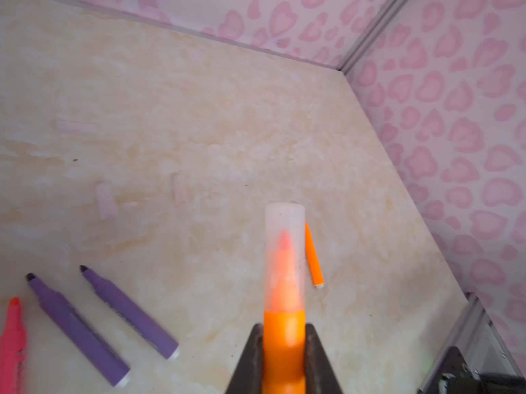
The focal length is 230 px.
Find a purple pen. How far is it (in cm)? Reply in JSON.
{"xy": [85, 337], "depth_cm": 20.1}
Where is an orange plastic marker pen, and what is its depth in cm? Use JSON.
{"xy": [284, 382], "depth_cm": 7.2}
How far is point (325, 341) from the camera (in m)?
0.334
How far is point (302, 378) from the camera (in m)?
0.067
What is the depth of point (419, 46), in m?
0.614
